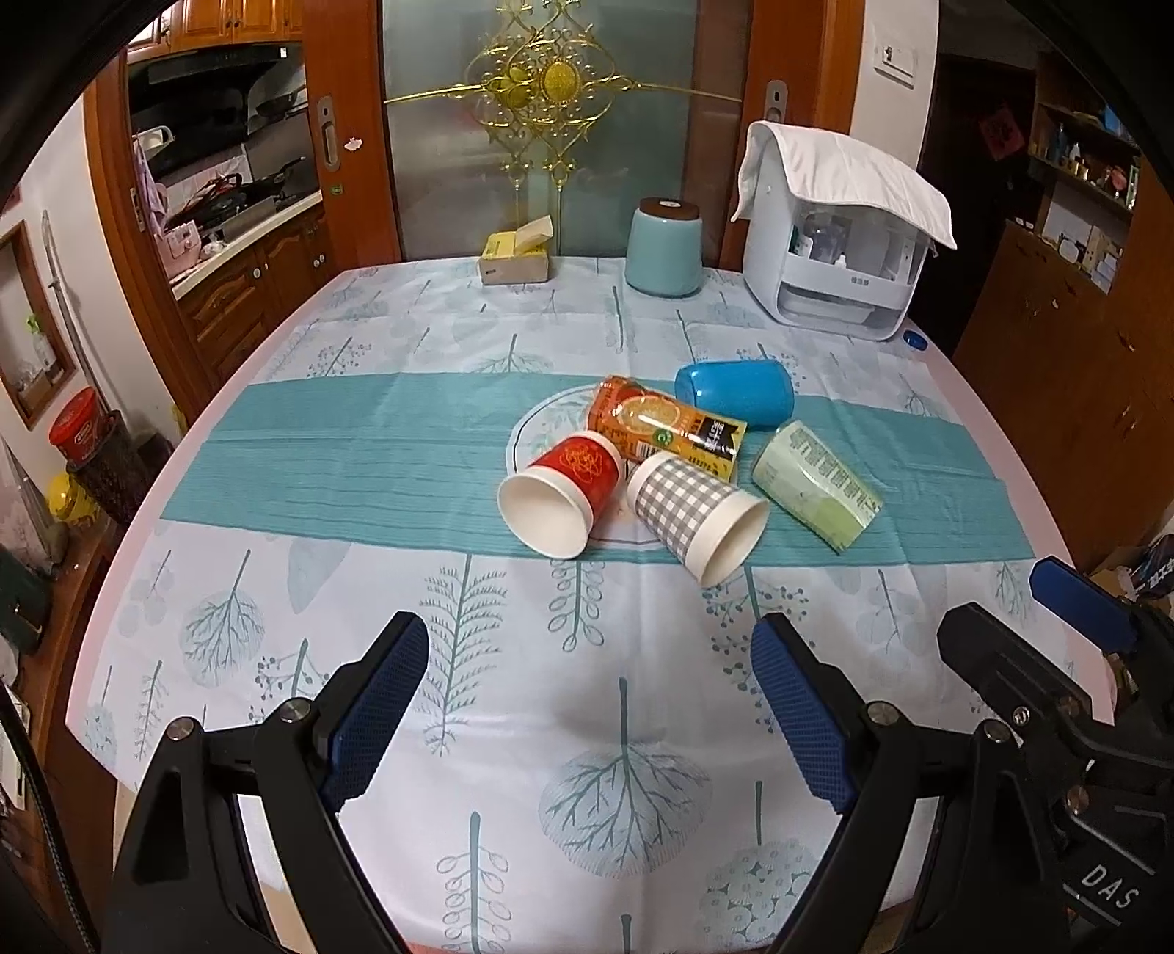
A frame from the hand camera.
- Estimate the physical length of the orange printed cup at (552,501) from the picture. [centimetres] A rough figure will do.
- It measures roughly 9 centimetres.
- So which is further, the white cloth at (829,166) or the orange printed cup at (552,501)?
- My answer is the white cloth.
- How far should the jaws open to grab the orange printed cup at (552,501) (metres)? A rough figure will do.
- roughly 0.06 metres
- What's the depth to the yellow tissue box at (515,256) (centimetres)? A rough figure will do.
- 58 centimetres from the camera.
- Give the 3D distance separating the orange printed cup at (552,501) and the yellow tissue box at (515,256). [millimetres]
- About 459 millimetres.
